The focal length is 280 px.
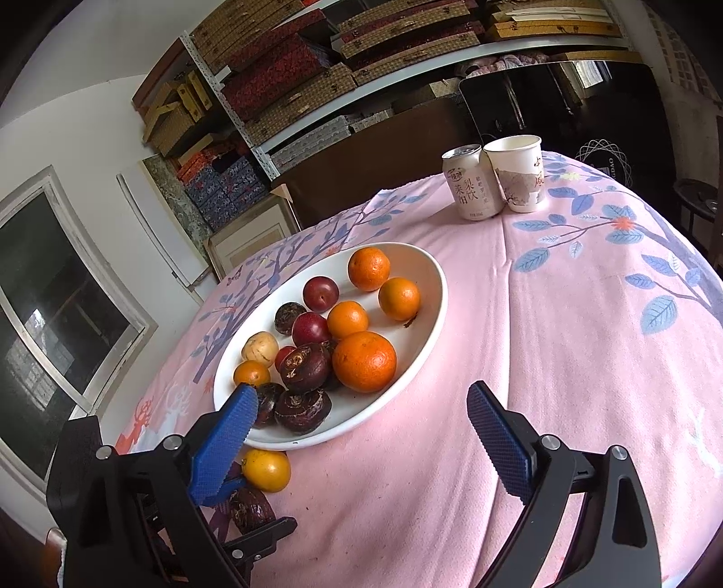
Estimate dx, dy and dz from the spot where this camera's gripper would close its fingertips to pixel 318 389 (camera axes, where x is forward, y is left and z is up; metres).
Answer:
(0.070, 0.035, -0.024)

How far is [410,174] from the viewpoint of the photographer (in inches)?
39.92

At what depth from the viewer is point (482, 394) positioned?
0.320ft

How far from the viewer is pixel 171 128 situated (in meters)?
1.033

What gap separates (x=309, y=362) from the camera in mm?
194

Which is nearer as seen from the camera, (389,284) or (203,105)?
(389,284)

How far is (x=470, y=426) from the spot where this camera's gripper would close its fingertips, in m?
0.076

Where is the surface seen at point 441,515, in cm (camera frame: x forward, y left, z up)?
(11.7, -4.2, -11.2)

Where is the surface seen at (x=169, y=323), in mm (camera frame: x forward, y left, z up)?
(1211, 1023, -79)

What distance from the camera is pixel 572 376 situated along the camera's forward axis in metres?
0.132

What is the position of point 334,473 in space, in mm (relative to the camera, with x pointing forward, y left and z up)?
(171, 21, -116)

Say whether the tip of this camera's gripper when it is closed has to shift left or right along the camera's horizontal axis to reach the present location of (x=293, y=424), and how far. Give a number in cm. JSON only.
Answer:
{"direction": "left", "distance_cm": 5.1}

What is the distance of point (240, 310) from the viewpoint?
0.475 m

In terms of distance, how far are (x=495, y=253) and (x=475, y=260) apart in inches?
0.88

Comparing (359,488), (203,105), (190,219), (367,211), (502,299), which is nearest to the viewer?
(359,488)

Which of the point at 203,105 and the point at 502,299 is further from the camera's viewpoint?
the point at 203,105

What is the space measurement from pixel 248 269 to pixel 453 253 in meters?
0.520

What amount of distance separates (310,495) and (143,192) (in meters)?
1.679

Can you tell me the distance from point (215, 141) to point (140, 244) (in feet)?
2.400

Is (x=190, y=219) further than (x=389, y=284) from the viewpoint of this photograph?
Yes

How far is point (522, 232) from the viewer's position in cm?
25.6

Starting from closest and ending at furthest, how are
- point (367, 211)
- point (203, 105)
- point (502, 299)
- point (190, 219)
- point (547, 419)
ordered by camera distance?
point (547, 419) < point (502, 299) < point (367, 211) < point (203, 105) < point (190, 219)

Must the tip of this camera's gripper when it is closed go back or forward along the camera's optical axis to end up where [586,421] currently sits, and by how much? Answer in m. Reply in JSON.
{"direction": "back", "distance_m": 0.021}

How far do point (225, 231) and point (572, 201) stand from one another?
4.895ft

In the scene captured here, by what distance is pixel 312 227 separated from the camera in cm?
62.5

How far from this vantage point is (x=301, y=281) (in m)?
0.363

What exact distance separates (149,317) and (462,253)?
147.3cm
